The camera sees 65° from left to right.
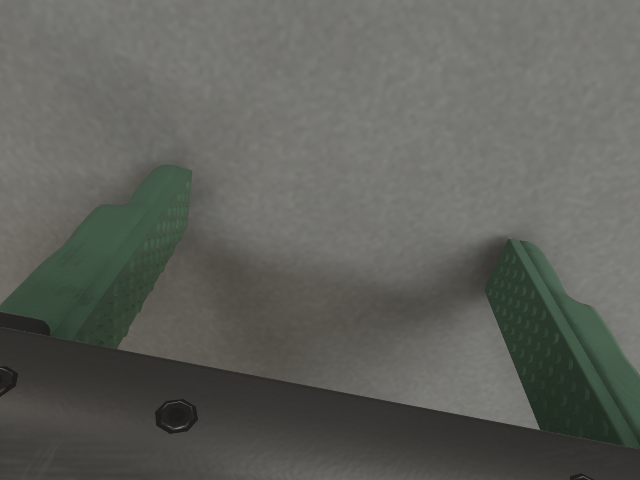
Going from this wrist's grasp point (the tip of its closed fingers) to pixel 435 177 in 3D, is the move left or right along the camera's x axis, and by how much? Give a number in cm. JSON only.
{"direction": "right", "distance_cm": 2.6}

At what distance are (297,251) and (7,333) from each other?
0.346ft

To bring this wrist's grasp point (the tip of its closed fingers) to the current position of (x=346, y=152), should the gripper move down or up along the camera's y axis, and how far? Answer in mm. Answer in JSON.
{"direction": "up", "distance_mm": 23}

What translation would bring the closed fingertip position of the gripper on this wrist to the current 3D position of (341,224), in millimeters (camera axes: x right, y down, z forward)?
(-1, -3, 4)

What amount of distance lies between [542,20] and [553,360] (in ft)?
0.273

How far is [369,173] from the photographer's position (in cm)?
14.8

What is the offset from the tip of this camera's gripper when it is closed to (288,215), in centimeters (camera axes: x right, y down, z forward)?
(-1.8, -0.5, 0.4)

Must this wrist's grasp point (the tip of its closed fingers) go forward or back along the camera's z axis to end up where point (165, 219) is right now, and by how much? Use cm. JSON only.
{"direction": "back", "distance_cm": 2.7}

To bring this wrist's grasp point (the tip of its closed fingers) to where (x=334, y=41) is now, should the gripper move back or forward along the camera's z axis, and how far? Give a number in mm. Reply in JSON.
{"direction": "back", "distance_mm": 22}

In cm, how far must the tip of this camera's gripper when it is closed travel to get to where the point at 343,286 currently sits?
2.4

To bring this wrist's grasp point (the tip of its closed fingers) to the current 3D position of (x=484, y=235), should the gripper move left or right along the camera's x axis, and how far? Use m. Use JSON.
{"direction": "right", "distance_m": 0.043}

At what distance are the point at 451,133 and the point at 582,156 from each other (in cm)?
3.8

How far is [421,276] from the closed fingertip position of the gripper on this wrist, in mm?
32

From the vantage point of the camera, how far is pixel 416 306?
17.1 cm

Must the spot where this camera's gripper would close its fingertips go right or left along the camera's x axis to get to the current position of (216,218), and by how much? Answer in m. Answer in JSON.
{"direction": "left", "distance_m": 0.041}

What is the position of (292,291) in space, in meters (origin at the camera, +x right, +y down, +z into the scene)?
(-0.009, 0.018, 0.171)

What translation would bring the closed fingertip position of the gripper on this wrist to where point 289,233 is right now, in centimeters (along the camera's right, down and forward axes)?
(-1.8, 0.0, 0.7)

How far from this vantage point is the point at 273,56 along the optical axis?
13.3 cm

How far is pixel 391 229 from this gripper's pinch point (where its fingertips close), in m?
0.015

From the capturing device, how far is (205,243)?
0.535ft
